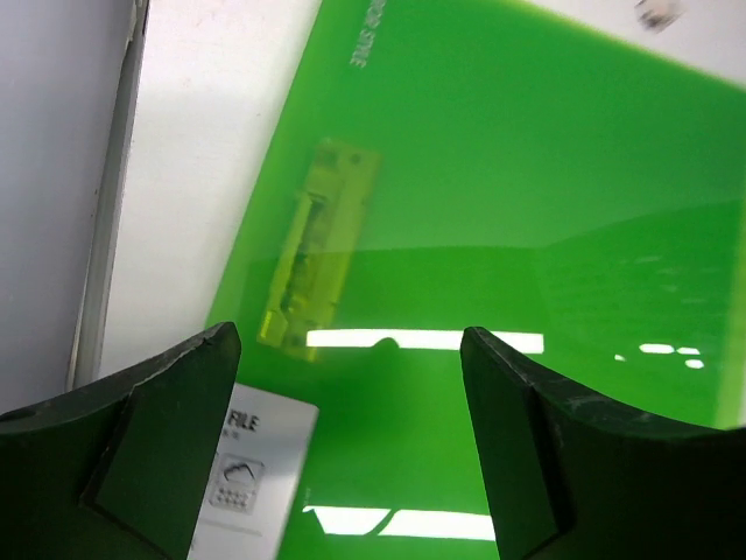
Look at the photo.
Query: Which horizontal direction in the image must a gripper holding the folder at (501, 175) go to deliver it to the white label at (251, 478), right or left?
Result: left
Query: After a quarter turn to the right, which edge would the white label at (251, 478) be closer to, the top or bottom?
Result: top
